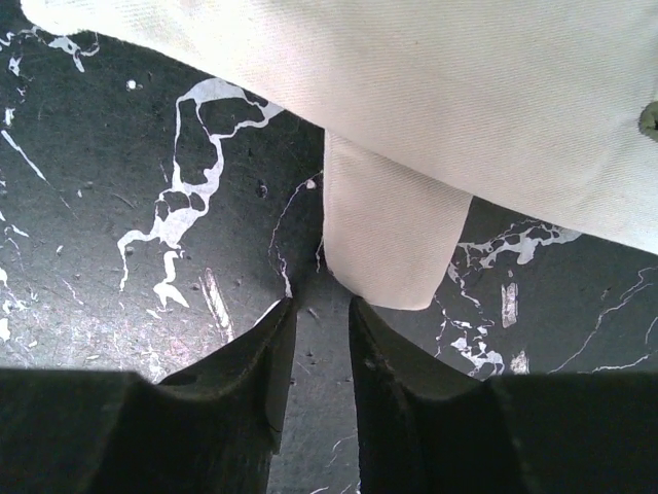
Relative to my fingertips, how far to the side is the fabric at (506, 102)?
Right 5.8cm.
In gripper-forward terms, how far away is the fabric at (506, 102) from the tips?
3.5cm.
